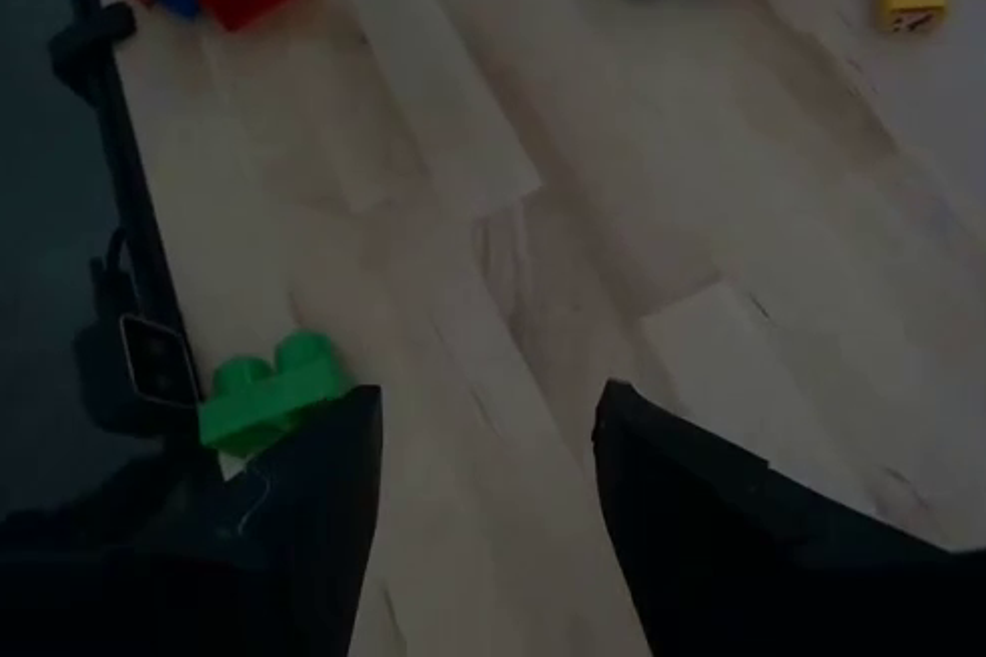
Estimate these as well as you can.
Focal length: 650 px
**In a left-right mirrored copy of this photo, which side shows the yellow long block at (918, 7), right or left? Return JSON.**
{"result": "left"}

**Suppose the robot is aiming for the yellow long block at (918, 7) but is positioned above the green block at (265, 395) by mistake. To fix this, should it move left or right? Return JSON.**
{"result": "right"}

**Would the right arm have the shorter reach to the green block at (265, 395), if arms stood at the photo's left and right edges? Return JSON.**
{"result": "no"}

